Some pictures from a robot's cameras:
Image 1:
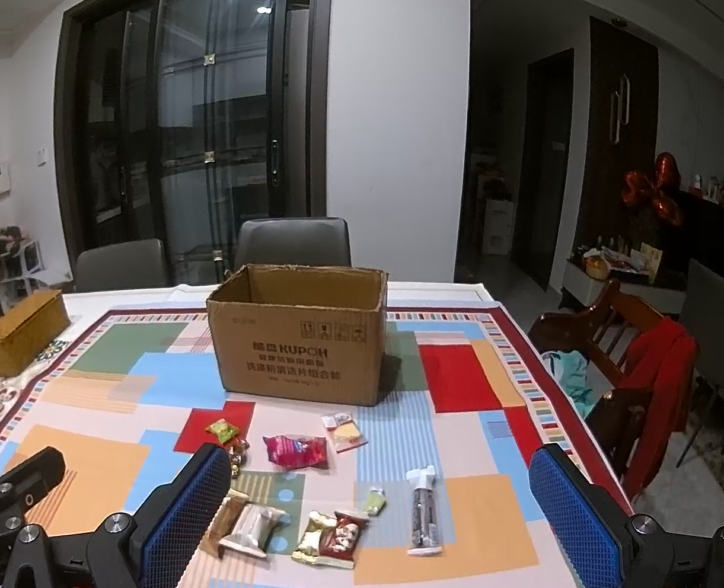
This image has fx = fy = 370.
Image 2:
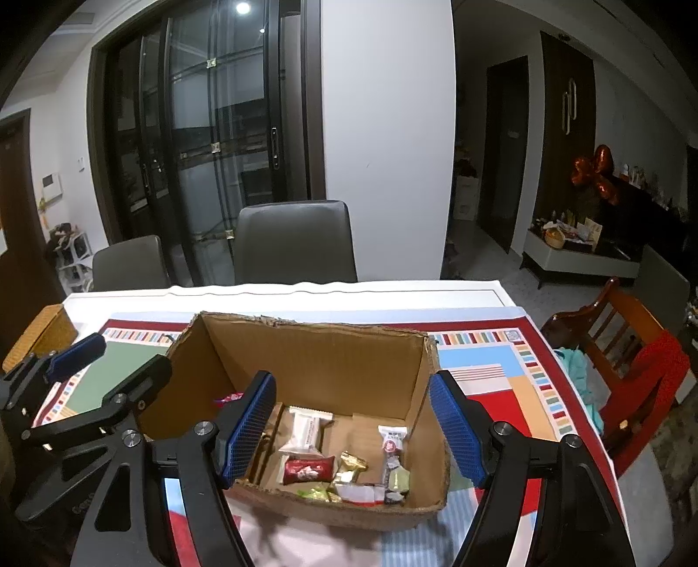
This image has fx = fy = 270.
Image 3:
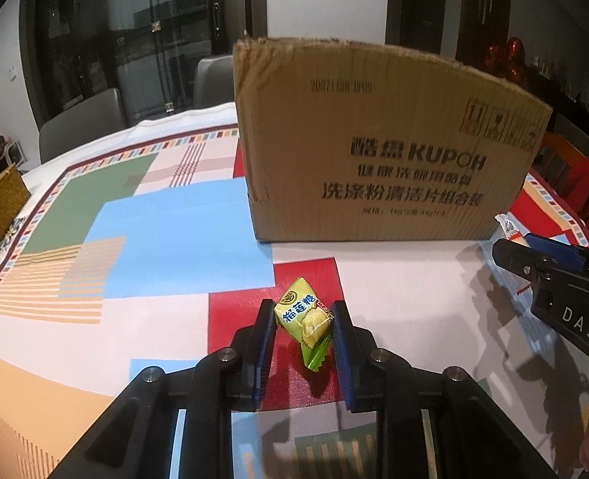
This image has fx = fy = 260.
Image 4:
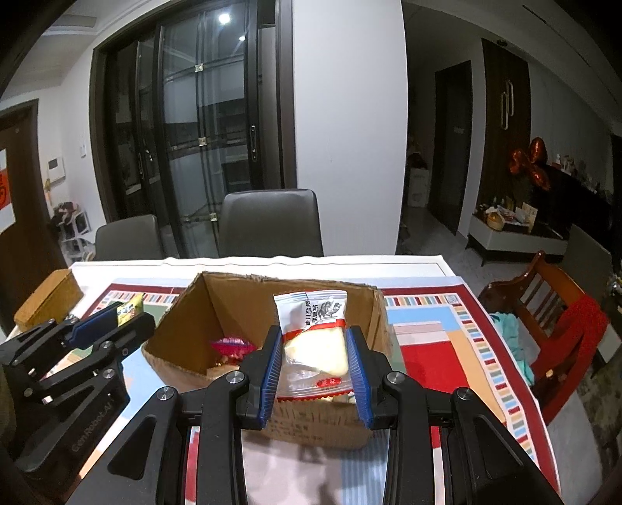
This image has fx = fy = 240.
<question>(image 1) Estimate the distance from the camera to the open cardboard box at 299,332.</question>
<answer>Roughly 449 mm.</answer>
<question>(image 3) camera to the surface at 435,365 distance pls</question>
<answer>132 mm, roughly.</answer>
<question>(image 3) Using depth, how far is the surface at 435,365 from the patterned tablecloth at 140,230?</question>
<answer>Estimated: 280 mm.</answer>
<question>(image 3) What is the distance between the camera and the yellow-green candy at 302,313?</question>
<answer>About 107 mm from the camera.</answer>
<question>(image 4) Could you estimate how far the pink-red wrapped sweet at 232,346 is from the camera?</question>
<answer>That's 301 mm.</answer>
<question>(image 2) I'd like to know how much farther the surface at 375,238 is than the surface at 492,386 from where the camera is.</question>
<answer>953 mm, approximately.</answer>
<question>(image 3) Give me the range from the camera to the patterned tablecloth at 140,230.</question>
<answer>Estimated at 226 mm.</answer>
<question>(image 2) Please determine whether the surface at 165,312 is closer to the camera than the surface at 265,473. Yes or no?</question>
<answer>No.</answer>
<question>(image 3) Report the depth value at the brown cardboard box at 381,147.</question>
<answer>The camera is 141 mm from the brown cardboard box at 381,147.</answer>
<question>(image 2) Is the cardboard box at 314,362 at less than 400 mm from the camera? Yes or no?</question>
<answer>Yes.</answer>
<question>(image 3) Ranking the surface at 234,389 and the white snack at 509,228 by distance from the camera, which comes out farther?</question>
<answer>The farther one is the white snack at 509,228.</answer>
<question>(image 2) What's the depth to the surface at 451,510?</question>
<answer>Maybe 202 mm.</answer>
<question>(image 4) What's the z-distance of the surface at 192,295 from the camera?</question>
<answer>The depth is 274 mm.</answer>
